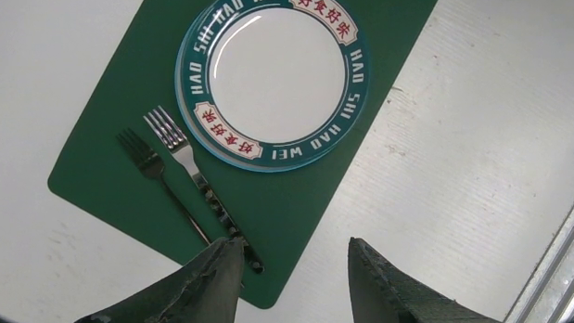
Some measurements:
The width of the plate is 8 inches.
